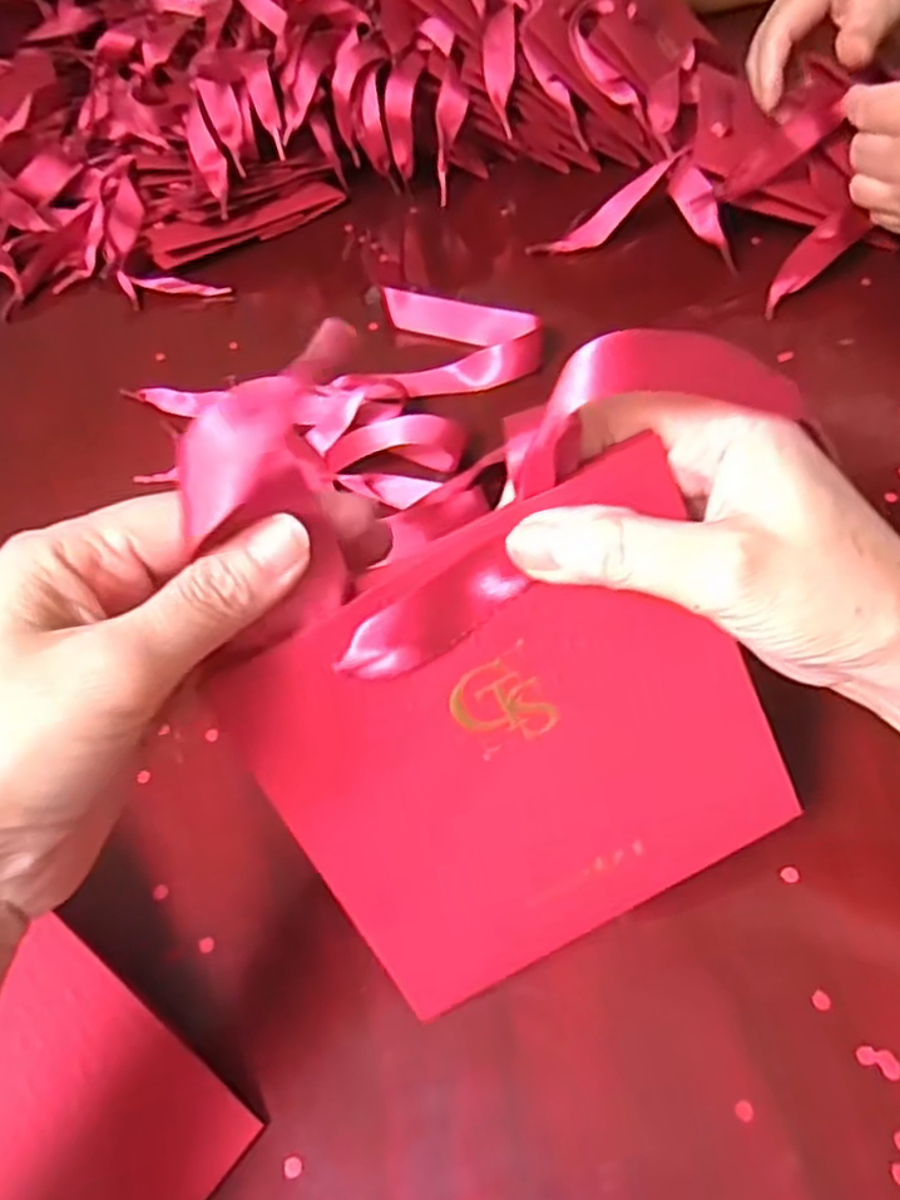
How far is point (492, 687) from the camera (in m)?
0.230
